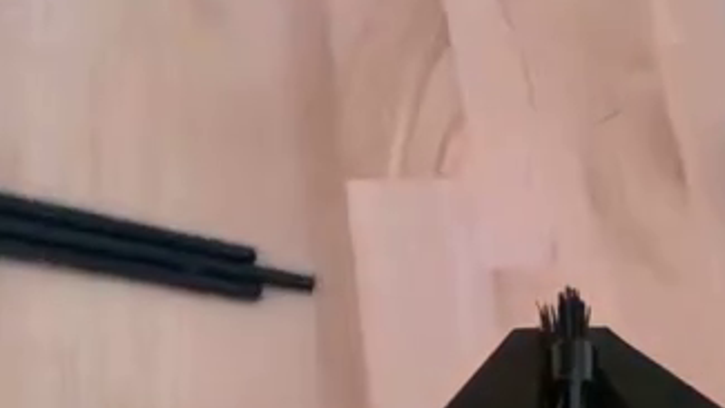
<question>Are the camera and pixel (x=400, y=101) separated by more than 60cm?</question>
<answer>No</answer>
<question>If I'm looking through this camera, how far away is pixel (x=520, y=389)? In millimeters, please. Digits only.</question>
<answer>80</answer>
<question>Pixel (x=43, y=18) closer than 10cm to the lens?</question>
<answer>No</answer>
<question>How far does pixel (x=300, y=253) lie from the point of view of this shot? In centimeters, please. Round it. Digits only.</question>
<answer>24</answer>
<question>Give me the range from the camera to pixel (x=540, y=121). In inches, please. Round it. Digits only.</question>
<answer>11</answer>
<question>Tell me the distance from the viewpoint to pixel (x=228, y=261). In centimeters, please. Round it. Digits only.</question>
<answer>23</answer>
